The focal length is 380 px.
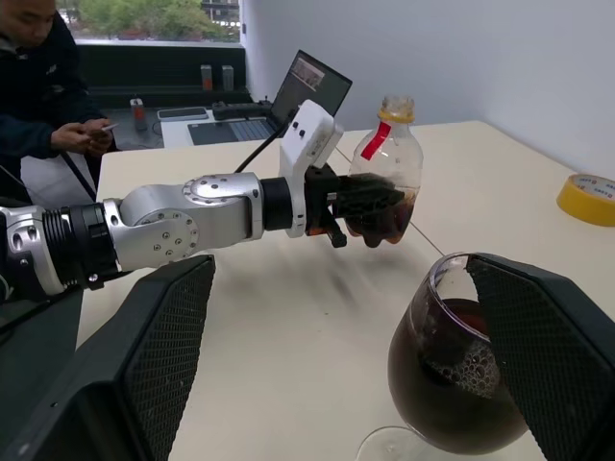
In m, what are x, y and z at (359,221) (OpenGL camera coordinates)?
(0.057, 0.008, -0.374)

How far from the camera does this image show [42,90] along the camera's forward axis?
3.254ft

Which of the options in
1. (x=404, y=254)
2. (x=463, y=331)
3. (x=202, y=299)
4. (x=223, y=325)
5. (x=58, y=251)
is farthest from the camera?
(x=404, y=254)

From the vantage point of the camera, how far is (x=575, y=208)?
536 millimetres

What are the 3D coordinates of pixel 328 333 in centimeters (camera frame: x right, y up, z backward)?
(2.4, -9.7, -34.8)

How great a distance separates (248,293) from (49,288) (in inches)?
6.74

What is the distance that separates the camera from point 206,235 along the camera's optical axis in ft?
1.039

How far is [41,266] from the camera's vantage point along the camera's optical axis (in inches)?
10.19

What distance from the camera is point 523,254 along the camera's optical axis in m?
0.460

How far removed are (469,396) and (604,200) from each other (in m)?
0.501

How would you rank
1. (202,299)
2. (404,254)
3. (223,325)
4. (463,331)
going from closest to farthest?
(202,299) < (463,331) < (223,325) < (404,254)

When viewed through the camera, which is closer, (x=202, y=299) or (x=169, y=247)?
(x=202, y=299)

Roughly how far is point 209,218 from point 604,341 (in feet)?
0.918

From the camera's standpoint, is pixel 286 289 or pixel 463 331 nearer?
pixel 463 331

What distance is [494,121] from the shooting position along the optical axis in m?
0.801

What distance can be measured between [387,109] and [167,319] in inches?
11.97

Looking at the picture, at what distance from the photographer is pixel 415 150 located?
1.145ft

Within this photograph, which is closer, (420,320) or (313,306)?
(420,320)

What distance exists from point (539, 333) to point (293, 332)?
28.8 centimetres

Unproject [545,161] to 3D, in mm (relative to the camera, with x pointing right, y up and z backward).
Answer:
(451, 125, -689)

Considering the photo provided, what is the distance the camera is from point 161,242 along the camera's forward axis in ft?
0.964

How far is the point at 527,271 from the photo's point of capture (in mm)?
82

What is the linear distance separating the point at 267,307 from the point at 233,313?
0.107ft
